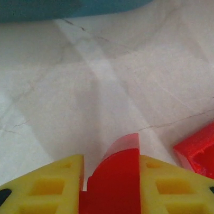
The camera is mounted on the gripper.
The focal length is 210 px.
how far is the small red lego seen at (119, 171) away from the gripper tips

about 1.9 centimetres

